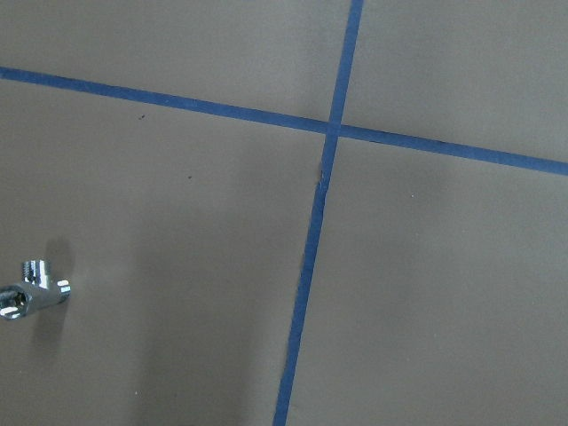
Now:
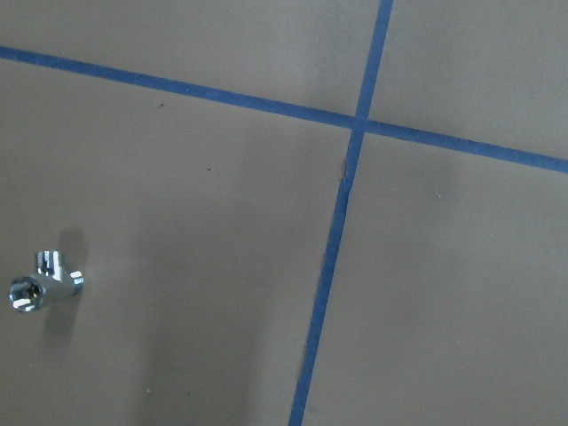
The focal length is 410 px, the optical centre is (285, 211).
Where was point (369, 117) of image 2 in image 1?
[342, 122]
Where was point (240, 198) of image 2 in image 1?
[221, 203]
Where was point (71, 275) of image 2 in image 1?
[57, 283]
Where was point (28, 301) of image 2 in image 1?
[15, 309]
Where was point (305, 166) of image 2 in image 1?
[282, 171]
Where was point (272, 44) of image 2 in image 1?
[247, 55]
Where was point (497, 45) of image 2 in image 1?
[462, 50]
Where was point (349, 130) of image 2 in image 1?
[323, 135]
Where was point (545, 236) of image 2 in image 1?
[514, 231]
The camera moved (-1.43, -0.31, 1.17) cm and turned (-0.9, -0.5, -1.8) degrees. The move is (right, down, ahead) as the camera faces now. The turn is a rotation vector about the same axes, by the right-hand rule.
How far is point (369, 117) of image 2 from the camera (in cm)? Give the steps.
In image 1: (342, 122)
Lens distortion: small
Without the rotation = (342, 122) rotated by (0.9, 0.5, 1.8) degrees = (349, 117)
Shift in x = 349 - 369 = -20 px
Pixels from centre = 349 - 285 = 64 px
Depth = (focal length * move right - pixels from centre * move ahead) / shift = (410 * (-1.43) - 64 * 1.17) / (-20) = (-586.3 - 74.88) / (-20) = -661.18 / (-20) = 33.1 cm
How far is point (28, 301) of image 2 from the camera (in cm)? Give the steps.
In image 1: (15, 309)
Lens distortion: small
Without the rotation = (15, 309) rotated by (0.9, 0.5, 1.8) degrees = (18, 293)
Shift in x = 18 - 28 = -10 px
Pixels from centre = 18 - 285 = -267 px
Depth = (focal length * move right - pixels from centre * move ahead) / shift = (410 * (-1.43) - (-267) * 1.17) / (-10) = (-586.3 - (-312.39)) / (-10) = -273.91 / (-10) = 27.4 cm
